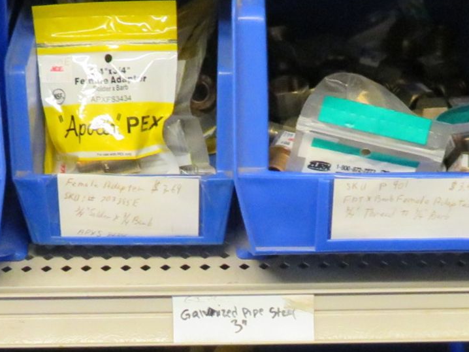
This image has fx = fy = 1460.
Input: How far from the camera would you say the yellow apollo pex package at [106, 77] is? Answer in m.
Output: roughly 0.889 m
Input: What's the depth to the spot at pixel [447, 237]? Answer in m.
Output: roughly 0.869 m
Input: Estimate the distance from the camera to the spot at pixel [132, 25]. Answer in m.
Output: roughly 0.886 m
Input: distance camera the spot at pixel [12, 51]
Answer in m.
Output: roughly 0.871 m
